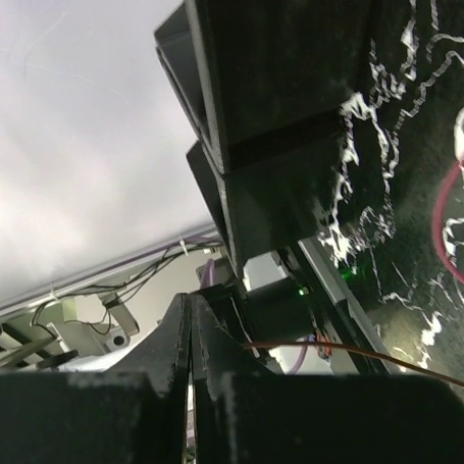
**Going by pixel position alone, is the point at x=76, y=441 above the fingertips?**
No.

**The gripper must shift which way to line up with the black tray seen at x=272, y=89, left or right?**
Horizontally, the black tray seen at x=272, y=89 is offset from the gripper to the right.

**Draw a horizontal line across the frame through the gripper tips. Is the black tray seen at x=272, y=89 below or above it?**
In the frame, the black tray seen at x=272, y=89 is above the gripper tips.

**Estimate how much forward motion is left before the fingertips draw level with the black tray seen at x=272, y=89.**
In the pointing direction, the distance still to close between the jaws and the black tray seen at x=272, y=89 is 90 millimeters.

